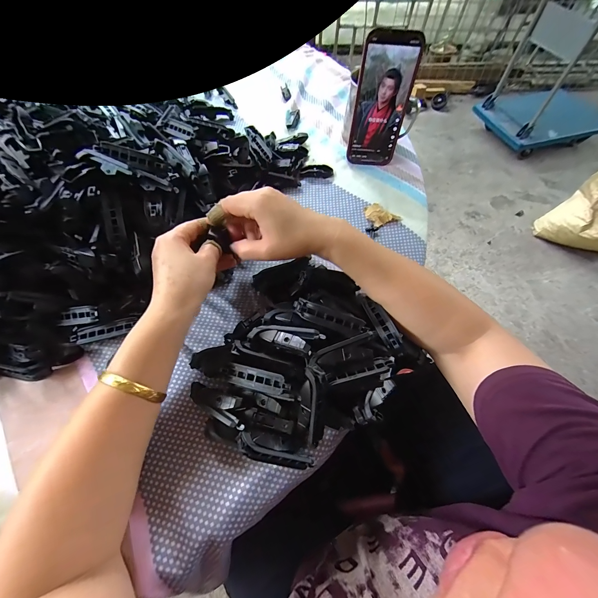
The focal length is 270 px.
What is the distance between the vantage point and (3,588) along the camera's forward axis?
0.525ft

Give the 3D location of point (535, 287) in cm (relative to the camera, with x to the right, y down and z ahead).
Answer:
(116.1, -5.9, 132.1)

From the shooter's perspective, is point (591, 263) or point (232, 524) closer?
point (232, 524)

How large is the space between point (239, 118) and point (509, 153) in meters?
2.00

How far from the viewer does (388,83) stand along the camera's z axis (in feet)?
1.24

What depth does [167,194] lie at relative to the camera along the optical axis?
31.1 centimetres

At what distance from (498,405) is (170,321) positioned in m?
0.29

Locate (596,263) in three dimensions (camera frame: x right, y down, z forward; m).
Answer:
(1.560, -0.184, 1.410)

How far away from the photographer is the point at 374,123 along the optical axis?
0.41m

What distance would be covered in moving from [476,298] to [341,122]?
1138 millimetres

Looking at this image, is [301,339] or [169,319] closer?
[169,319]

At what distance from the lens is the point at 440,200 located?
1.59 metres

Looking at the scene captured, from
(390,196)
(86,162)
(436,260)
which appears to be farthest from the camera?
(436,260)

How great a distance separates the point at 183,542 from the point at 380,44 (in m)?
0.58

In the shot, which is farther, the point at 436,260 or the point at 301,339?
the point at 436,260

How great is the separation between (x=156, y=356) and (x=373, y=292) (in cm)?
21.9

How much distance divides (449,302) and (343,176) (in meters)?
0.26

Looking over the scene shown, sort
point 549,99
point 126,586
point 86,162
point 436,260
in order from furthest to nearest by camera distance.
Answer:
1. point 549,99
2. point 436,260
3. point 86,162
4. point 126,586

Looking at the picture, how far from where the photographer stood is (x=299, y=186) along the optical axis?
0.42 meters

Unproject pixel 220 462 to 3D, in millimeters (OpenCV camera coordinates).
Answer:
(-73, 152, 250)

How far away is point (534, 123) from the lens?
65.20 inches

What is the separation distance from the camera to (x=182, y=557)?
217mm

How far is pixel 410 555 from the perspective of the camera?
0.813ft
